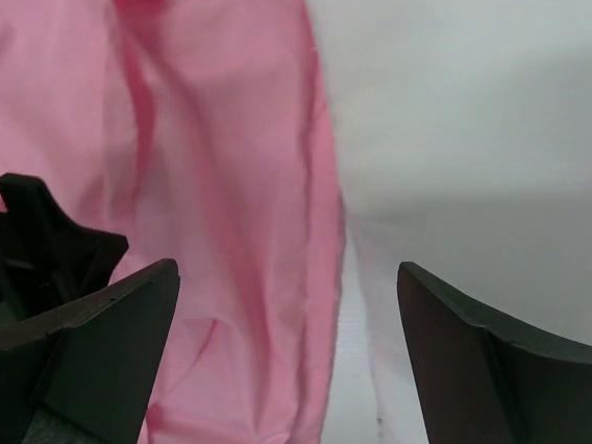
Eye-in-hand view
the spot at (355,344) camera distance (inches): 13.6
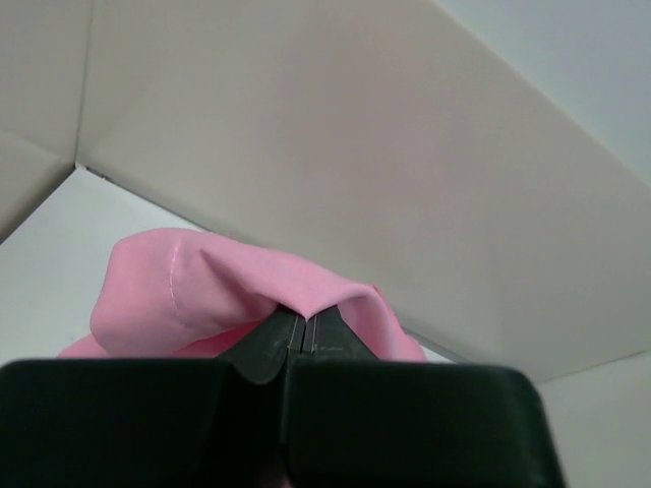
the spot at (129,200) camera distance (inches): 29.1
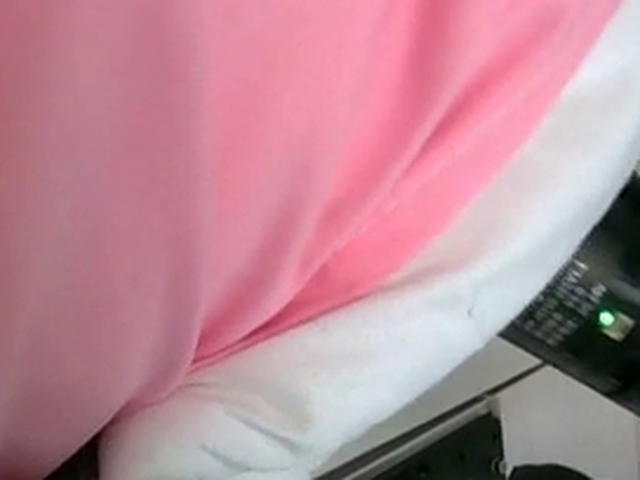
the spot at (321,41) camera distance (inches): 5.5
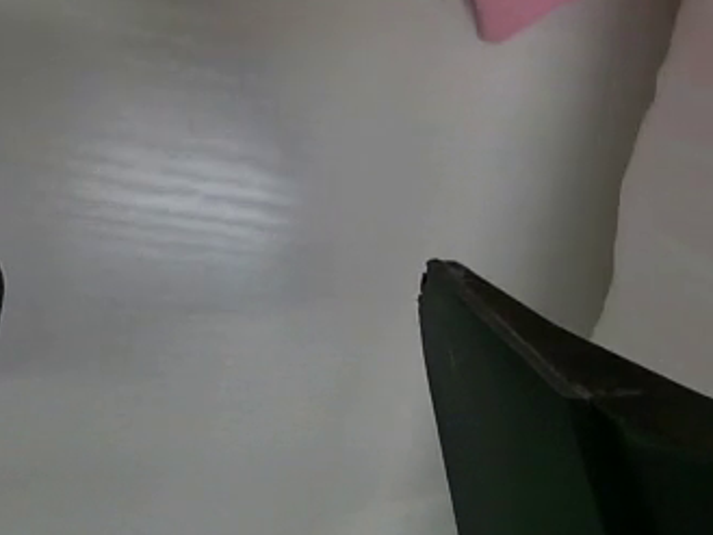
the spot at (16,425) camera distance (inches): 8.0
